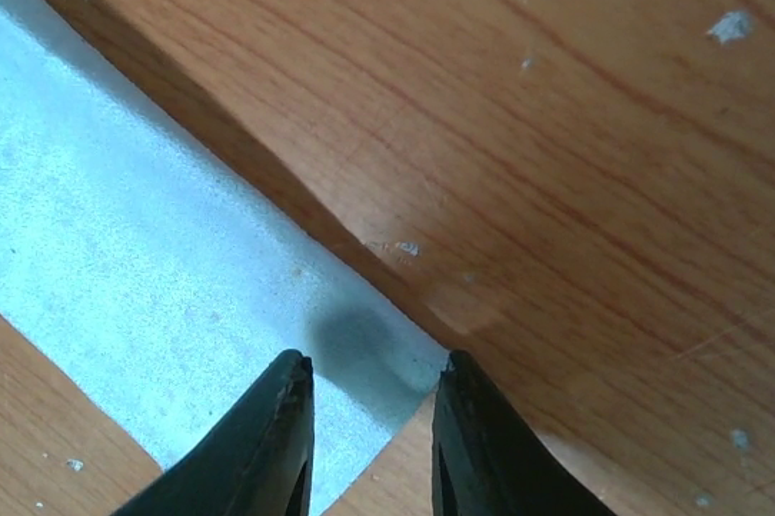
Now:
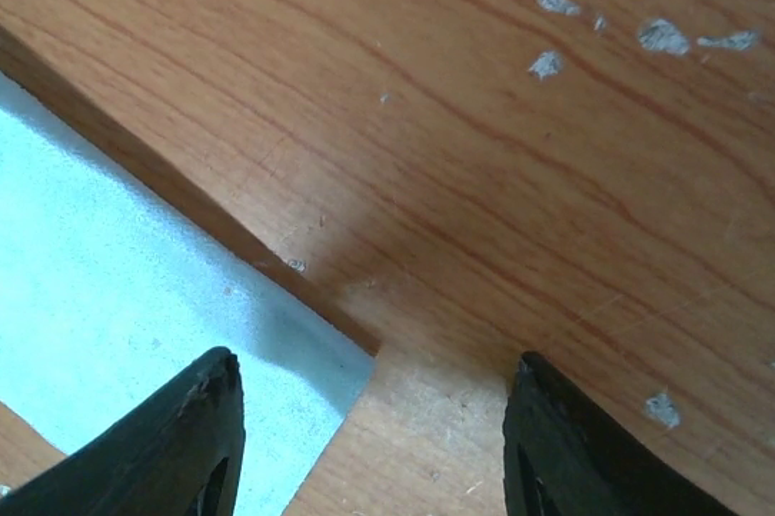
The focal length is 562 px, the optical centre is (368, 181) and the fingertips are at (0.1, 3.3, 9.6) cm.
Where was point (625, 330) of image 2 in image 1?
out of view
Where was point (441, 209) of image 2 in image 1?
[584, 191]
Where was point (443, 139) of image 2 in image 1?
[594, 111]
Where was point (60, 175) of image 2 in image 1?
[122, 135]
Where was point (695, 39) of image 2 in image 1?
out of view
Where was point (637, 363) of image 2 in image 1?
out of view
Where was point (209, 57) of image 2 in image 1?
[323, 14]
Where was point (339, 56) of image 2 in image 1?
[476, 14]
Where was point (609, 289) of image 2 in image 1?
out of view
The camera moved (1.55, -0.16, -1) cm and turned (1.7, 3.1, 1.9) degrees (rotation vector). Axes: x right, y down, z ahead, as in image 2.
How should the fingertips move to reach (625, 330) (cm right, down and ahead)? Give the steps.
Match in image 1: out of view, so can't triangulate
Depth ≈ 9.0 cm
Right of the camera = (x − centre x) × depth / focal length = (625 − 368) × 9.0 / 562 = 4.1 cm
Down from the camera = (y − centre y) × depth / focal length = (330 − 181) × 9.0 / 562 = 2.4 cm
Offset = (right, down, depth) − fingertips = (4.1, 2.4, 9.0) − (0.1, 3.3, 9.6) = (4.0, -0.9, -0.6) cm
Between the fingers? maybe
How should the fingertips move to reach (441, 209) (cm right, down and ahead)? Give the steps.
Match in image 1: (584, 191)
Lens distortion: small
With the camera's turn undone = (584, 191) rotated by (-1.7, -3.1, -1.9) degrees = (550, 201)
Parallax in x = 550 − 441 = 109 px
Pixels from centre = 550 − 368 = 182 px
Depth = (focal length × move right − pixels from centre × move ahead) / parallax = (562 × 1.55 − 182 × (-1)) / 109 = (871.1 − (-182)) / 109 = 1053.1 / 109 = 9.7 cm
Right of the camera = (x − centre x) × depth / focal length = (441 − 368) × 9.7 / 562 = 1.3 cm
Down from the camera = (y − centre y) × depth / focal length = (209 − 181) × 9.7 / 562 = 0.5 cm
Offset = (right, down, depth) − fingertips = (1.3, 0.5, 9.7) − (0.1, 3.3, 9.6) = (1.2, -2.8, 0.1) cm
Between the fingers? no
